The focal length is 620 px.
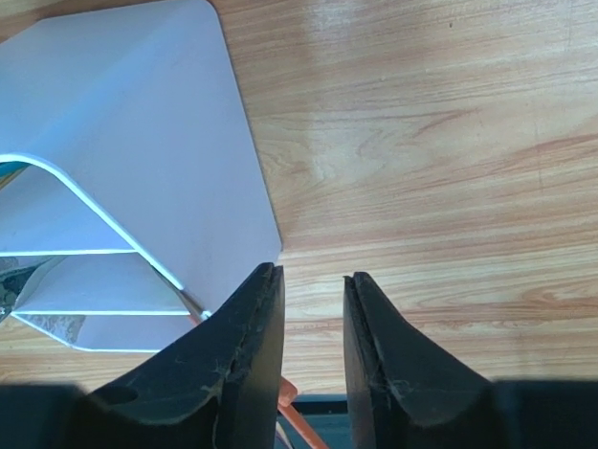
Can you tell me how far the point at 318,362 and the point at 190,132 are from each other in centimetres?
20.5

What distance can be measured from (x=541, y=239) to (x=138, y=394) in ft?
0.862

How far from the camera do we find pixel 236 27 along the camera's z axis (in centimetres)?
26.4

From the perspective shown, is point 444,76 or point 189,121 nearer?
point 189,121

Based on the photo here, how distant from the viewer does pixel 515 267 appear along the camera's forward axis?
31.1cm

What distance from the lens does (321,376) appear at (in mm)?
397

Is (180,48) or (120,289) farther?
(120,289)

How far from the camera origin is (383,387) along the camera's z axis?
7.6 cm

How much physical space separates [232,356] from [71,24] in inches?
8.43

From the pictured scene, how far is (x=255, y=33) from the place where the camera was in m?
0.263

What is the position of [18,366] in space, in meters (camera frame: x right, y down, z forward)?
(-0.206, 0.104, 0.462)

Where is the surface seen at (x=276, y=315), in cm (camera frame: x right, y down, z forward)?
(-0.4, 1.8, 12.4)

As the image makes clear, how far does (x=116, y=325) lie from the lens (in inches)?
12.33

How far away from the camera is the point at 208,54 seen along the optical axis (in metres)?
0.250

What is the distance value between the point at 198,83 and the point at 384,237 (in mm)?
129

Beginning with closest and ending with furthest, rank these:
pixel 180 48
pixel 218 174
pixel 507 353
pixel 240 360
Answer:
1. pixel 240 360
2. pixel 180 48
3. pixel 218 174
4. pixel 507 353

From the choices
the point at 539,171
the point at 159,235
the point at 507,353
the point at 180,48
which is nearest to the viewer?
the point at 159,235

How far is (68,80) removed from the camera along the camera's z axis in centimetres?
19.4

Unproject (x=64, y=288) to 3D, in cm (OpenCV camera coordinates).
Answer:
(-10.0, 2.7, 26.7)

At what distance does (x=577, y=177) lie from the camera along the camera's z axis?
27.3cm

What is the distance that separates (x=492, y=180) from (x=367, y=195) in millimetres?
59

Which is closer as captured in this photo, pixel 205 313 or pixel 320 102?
pixel 205 313

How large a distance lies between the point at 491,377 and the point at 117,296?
8.82 inches
